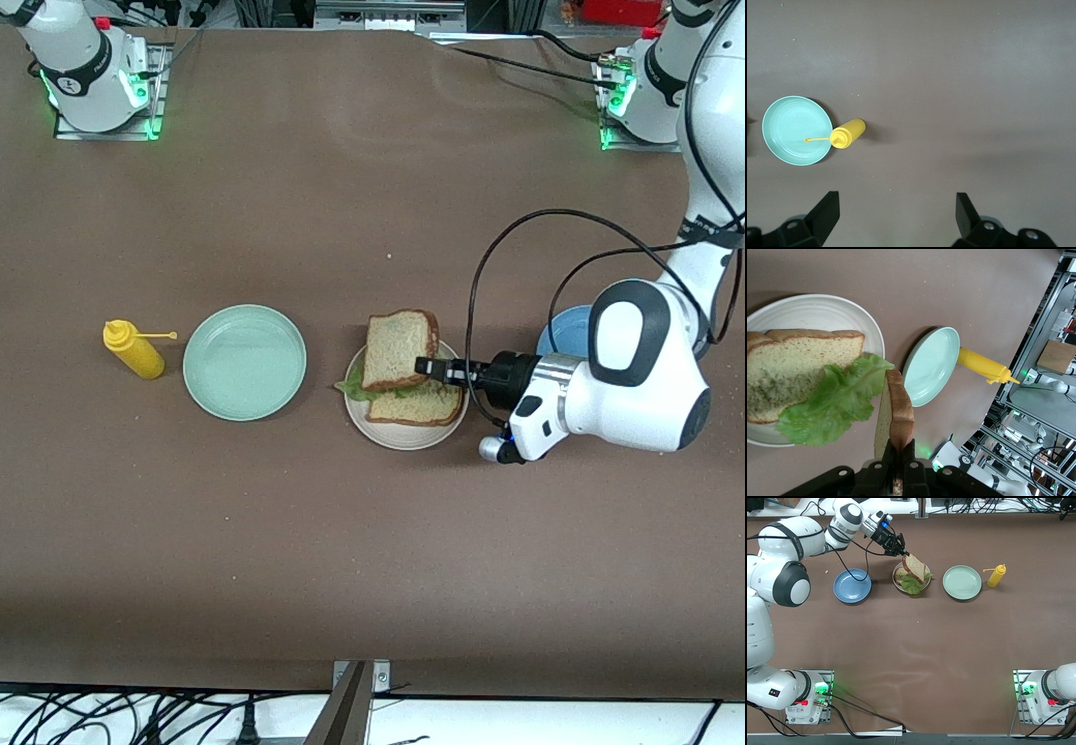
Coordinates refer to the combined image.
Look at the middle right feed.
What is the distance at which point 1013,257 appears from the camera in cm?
59.4

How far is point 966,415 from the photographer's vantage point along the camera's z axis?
1035 mm

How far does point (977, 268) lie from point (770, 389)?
47.5 centimetres

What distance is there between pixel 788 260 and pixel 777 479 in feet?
0.989

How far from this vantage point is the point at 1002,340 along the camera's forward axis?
3.001ft

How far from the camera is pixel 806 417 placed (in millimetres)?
247

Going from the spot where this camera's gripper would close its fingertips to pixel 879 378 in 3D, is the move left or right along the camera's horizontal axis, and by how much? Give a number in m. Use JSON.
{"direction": "left", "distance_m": 0.041}

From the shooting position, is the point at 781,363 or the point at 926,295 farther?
the point at 926,295

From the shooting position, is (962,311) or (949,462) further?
(949,462)

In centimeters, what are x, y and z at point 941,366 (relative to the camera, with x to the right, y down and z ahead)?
(7.5, -2.2, 53.1)

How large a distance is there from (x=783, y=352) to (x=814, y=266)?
0.097m

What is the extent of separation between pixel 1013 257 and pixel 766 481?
77.6 centimetres

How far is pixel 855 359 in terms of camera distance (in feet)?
0.914

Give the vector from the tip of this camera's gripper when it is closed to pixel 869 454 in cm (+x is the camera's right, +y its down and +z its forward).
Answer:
(-9.2, 12.6, 30.6)

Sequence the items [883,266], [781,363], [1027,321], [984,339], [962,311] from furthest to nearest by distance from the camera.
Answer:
[1027,321] → [984,339] → [962,311] → [883,266] → [781,363]

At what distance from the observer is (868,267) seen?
0.258 metres

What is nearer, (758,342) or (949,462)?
(758,342)

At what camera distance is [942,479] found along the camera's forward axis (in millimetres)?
104

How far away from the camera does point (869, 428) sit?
0.420 metres

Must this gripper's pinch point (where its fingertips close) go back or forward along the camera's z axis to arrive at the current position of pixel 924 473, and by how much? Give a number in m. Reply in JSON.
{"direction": "back", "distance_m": 0.054}

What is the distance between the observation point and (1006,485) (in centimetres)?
82.8

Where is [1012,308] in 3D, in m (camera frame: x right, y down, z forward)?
(0.411, -0.273, 0.819)

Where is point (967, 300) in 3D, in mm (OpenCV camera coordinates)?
(134, -186, 494)

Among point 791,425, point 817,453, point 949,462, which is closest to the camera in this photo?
point 791,425

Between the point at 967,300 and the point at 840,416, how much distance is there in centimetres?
40.3

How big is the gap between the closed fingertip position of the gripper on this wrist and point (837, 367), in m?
0.146

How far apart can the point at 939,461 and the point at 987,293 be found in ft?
2.267
